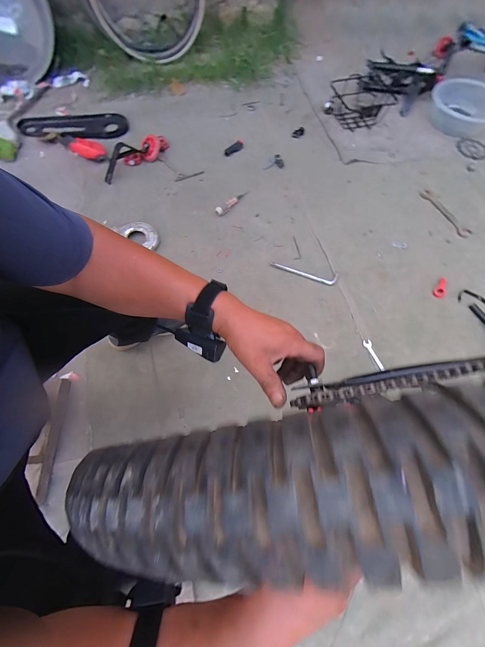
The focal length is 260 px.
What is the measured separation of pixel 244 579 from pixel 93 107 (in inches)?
77.50

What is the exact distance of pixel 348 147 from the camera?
1.16m

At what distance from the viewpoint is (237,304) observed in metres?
0.34

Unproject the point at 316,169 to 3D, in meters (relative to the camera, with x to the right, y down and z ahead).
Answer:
(0.327, -0.678, 1.135)

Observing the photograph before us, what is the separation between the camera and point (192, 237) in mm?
1021

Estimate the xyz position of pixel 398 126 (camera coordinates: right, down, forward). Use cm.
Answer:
(72.1, -91.1, 119.0)

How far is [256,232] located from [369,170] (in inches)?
23.77

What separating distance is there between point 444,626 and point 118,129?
6.754 feet

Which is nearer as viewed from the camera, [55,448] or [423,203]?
[55,448]

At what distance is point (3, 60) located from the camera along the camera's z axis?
1358 millimetres

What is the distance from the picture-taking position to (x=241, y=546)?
0.08 meters

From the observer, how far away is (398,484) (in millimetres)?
70

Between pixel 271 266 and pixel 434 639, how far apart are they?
104.2cm

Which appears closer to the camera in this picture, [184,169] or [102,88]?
[184,169]

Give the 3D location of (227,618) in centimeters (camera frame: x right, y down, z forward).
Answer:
(-1.2, 24.6, 21.5)

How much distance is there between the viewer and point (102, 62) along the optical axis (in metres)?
1.42

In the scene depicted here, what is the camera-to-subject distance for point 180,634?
20.8 cm

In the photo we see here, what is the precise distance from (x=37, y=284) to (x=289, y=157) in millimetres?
1228

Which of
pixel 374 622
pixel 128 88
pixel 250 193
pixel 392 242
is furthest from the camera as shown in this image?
pixel 128 88

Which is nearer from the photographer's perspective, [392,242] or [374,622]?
[374,622]

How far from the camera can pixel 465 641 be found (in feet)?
1.88

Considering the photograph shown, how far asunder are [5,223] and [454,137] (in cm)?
169.9

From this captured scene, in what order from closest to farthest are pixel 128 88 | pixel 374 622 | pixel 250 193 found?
pixel 374 622 → pixel 250 193 → pixel 128 88
